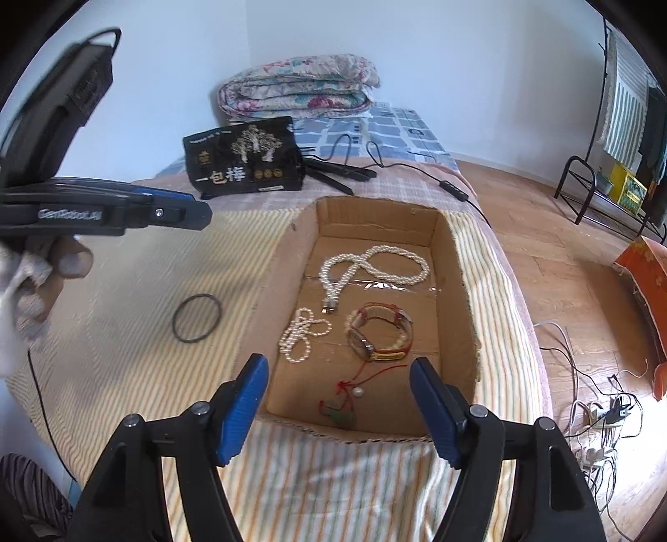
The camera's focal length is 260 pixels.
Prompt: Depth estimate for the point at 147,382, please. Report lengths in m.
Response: 0.217 m

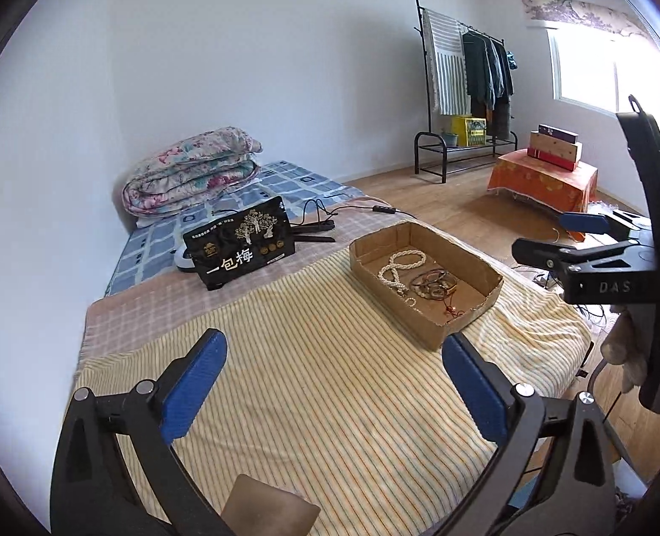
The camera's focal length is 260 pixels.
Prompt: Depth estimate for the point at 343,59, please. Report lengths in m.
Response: 1.490 m

